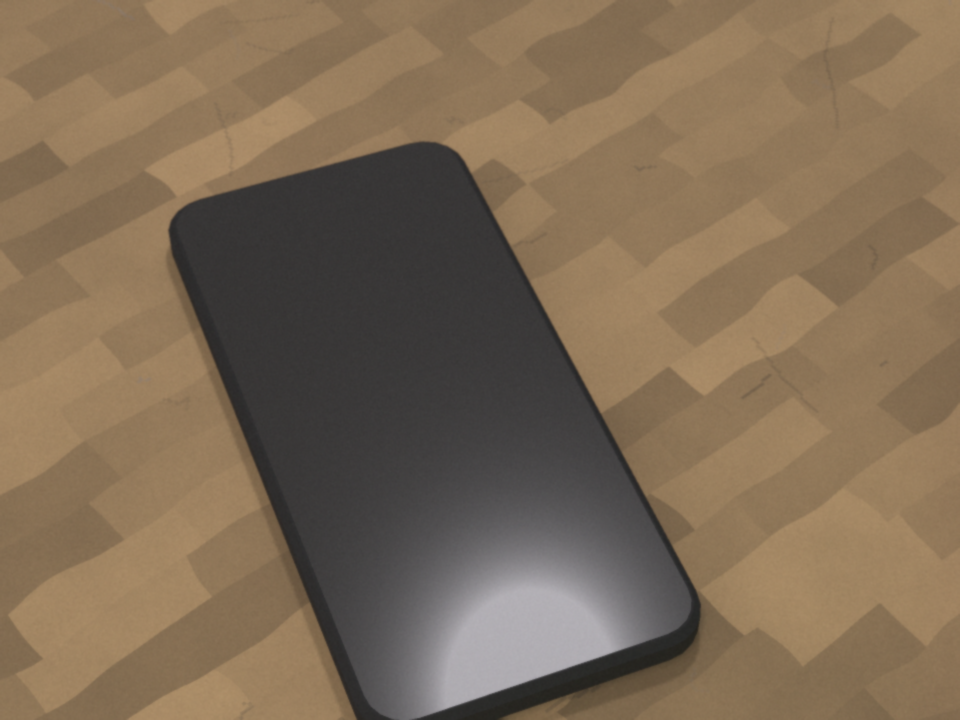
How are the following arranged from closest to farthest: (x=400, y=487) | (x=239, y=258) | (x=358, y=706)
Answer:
(x=358, y=706) → (x=400, y=487) → (x=239, y=258)

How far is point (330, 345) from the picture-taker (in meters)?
0.439

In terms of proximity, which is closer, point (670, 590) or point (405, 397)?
point (670, 590)

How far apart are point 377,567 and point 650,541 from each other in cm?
5.5

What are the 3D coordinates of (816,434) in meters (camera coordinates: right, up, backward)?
(0.072, -0.016, -0.435)

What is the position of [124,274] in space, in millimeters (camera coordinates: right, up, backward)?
(-80, 19, -462)

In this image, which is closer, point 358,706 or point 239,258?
point 358,706

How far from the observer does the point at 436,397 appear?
1.411 feet

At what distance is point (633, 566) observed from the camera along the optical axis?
1.324 feet

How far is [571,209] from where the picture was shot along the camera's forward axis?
476 millimetres

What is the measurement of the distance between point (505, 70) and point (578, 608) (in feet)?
0.533

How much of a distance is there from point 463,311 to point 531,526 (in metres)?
0.058

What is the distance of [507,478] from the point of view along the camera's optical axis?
16.42 inches

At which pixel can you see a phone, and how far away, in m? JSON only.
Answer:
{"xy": [428, 441], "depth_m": 0.423}

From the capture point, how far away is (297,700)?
1.290 ft

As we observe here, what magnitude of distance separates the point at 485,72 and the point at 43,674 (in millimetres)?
192

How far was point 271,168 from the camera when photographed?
48.4 cm

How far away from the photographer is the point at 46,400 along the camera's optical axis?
0.439 m
